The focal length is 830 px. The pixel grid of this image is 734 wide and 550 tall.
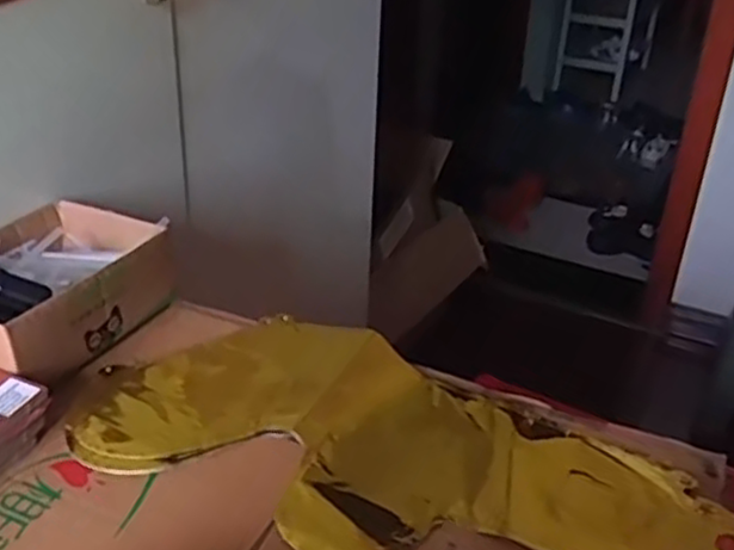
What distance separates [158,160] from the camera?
0.917 meters

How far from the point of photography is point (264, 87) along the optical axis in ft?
4.056

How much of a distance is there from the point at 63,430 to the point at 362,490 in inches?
8.85

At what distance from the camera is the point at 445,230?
7.311ft

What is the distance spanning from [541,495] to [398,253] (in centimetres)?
166.3

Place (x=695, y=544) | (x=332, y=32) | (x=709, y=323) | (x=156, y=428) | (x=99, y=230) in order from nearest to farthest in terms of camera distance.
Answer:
(x=695, y=544) → (x=156, y=428) → (x=99, y=230) → (x=332, y=32) → (x=709, y=323)

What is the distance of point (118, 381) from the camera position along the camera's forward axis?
632 mm

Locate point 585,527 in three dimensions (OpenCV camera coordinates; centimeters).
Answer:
(13.7, 15.9, 52.3)

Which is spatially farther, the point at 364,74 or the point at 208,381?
the point at 364,74

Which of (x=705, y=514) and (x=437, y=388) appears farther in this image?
(x=437, y=388)

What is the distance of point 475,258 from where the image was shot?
7.569 feet

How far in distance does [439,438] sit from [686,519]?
164 mm

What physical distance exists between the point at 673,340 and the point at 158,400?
219.0cm

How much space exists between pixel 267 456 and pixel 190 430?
64mm

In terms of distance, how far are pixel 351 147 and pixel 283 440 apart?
2.724 ft

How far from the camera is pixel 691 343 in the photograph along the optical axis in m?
2.504

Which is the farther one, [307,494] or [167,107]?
[167,107]

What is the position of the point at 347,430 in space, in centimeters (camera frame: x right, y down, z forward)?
(-1.3, 10.8, 57.5)

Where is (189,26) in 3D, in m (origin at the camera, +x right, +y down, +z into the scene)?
(-0.186, -0.258, 0.870)

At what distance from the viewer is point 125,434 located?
57.6 centimetres

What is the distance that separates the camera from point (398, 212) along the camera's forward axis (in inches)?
82.62

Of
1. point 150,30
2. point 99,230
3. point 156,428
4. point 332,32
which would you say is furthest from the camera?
point 332,32

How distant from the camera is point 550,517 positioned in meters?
0.529
